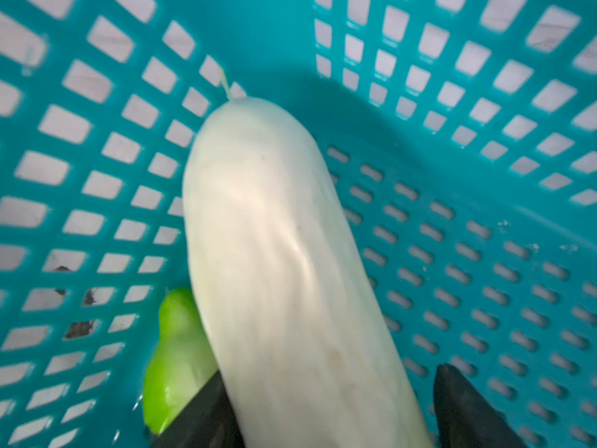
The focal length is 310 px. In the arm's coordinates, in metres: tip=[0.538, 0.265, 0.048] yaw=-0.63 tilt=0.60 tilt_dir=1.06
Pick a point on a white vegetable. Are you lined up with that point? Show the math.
White vegetable: pixel (315, 377)
Going straight down, the gripper lands at: (329, 382)
Error right in the picture ≈ 0.000 m
Error up in the picture ≈ 0.012 m
Picture right, in the arm's axes = (cos(yaw), sin(yaw)) = (cos(-0.63), sin(-0.63)) = (0.808, -0.589)
Picture up, in the arm's axes = (-sin(yaw), cos(yaw)) = (0.589, 0.808)
Move = error right × picture right + error up × picture up = 0.000 × (0.808, -0.589) + 0.012 × (0.589, 0.808) = (0.007, 0.010) m
New position = tip + move = (0.538, 0.265) + (0.007, 0.010) = (0.545, 0.275) m
Length of the move = √(0.007² + 0.010²) = 0.012 m
Lined up (within 0.02 m)? 0.012 < 0.02, so yes
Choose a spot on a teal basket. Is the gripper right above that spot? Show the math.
Teal basket: pixel (529, 97)
Going straight down, the gripper lands at: (329, 382)
Error right in the picture ≈ 0.052 m
Error up in the picture ≈ 0.073 m
Picture right, in the arm's axes = (cos(yaw), sin(yaw)) = (cos(-0.63), sin(-0.63)) = (0.808, -0.589)
Picture up, in the arm's axes = (-sin(yaw), cos(yaw)) = (0.589, 0.808)
Move = error right × picture right + error up × picture up = 0.052 × (0.808, -0.589) + 0.073 × (0.589, 0.808) = (0.085, 0.028) m
New position = tip + move = (0.538, 0.265) + (0.085, 0.028) = (0.623, 0.293) m
Length of the move = √(0.085² + 0.028²) = 0.089 m
Lined up (within 0.02 m)? 0.089 ≥ 0.02, so no
